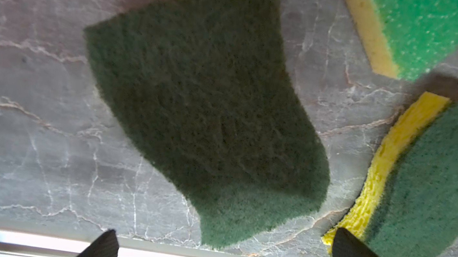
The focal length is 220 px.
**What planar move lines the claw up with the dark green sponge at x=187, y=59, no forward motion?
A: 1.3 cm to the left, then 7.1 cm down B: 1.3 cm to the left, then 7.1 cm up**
B

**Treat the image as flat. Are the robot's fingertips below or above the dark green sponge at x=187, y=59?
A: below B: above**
A

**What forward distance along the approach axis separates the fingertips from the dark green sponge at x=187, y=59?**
1.3 cm

